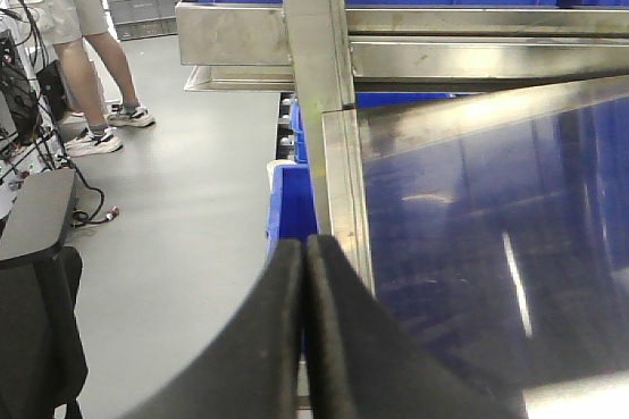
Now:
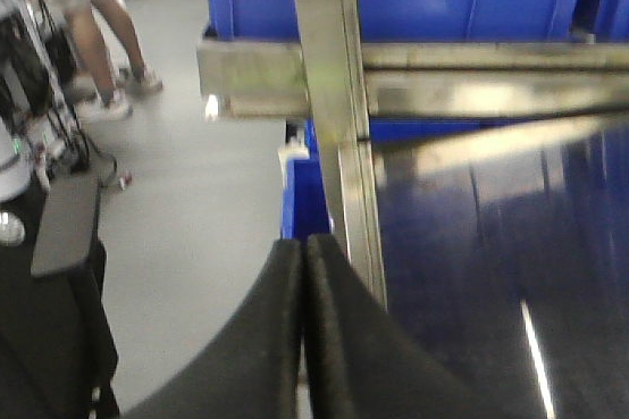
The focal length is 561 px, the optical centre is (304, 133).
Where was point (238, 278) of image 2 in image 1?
[226, 306]
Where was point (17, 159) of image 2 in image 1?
[0, 185]
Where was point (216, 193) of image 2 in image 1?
[205, 222]
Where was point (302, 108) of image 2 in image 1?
[285, 77]
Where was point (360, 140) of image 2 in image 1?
[345, 106]
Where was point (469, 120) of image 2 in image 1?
[458, 86]
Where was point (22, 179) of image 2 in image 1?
[4, 206]
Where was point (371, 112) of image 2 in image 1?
[356, 77]
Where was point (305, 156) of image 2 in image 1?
[294, 165]
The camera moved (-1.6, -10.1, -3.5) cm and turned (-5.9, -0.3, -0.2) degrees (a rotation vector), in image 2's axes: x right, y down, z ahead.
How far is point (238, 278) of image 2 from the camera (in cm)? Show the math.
Match in image 1: (226, 306)
Lens distortion: small
Corrected for the turn = (226, 306) rotated by (5.9, 0.3, 0.2) degrees = (230, 244)
Shift in y = 244 − 278 = -34 px
Pixels from centre = 244 − 133 = 111 px
Depth = (focal length × move down − pixels from centre × move ahead) ÷ shift = (561 × (-10.1) − 111 × (-3.5)) ÷ (-34) = (-5666.1 − (-388.5)) ÷ (-34) = -5277.6 ÷ (-34) = 155.2 cm
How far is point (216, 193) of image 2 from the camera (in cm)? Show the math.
Match in image 1: (205, 222)
Lens distortion: small
Corrected for the turn = (205, 222) rotated by (5.9, 0.3, 0.2) degrees = (209, 163)
Shift in y = 163 − 193 = -30 px
Pixels from centre = 163 − 133 = 30 px
Depth = (focal length × move down − pixels from centre × move ahead) ÷ shift = (561 × (-10.1) − 30 × (-3.5)) ÷ (-30) = (-5666.1 − (-105)) ÷ (-30) = -5561.1 ÷ (-30) = 185.4 cm
